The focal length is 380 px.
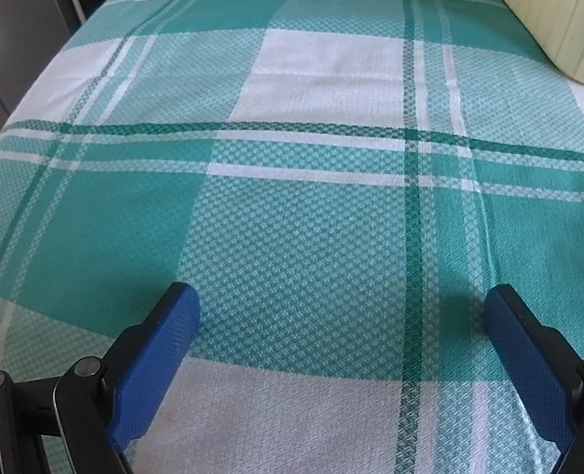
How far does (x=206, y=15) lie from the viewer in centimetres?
21.2

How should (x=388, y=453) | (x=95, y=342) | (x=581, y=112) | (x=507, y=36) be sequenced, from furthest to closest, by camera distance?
(x=507, y=36)
(x=581, y=112)
(x=95, y=342)
(x=388, y=453)

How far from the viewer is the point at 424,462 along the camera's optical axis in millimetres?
89

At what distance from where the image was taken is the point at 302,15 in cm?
20.0

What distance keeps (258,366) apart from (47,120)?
0.182 m

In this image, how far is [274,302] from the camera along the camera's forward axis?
118 millimetres

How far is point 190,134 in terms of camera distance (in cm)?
15.8

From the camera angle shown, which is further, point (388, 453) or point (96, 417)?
point (388, 453)

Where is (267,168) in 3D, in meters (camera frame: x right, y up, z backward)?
(-0.010, 0.026, -0.144)

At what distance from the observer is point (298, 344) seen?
0.365ft

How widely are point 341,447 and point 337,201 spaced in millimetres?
83

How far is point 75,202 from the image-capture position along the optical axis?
0.484 ft

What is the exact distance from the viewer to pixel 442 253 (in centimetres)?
11.9

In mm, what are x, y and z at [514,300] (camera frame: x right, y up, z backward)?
(61, -20, -92)

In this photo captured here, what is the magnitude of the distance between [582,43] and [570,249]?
122 mm

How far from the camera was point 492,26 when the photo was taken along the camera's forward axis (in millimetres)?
183

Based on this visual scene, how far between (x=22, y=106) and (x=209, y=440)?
0.745ft

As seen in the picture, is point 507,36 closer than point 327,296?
No

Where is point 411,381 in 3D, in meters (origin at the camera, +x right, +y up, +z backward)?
(0.034, -0.044, -0.101)

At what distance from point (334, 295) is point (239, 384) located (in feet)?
0.134

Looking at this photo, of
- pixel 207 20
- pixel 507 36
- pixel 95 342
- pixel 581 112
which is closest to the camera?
pixel 95 342

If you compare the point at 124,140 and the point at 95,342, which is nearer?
the point at 95,342

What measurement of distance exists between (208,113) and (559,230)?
0.158 metres
